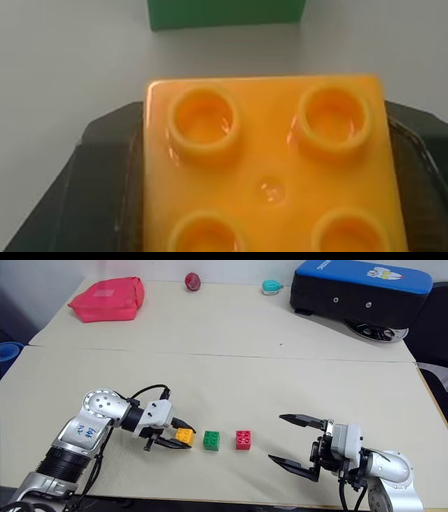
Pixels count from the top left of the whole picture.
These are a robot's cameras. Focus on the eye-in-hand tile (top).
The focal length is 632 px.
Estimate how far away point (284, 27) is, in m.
0.125
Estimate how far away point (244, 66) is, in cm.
12.1
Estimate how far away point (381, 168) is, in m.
0.080
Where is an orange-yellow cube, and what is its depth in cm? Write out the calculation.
Position in the image: (276, 203)
Edges: (145, 209), (401, 202)
Apparent span = √((401 - 145)² + (209 - 202)²) = 256 px
Physical span ≈ 3.2 cm
Distance = focal length × physical span / apparent span = 632 × 3.2 / 256 = 7.9 cm
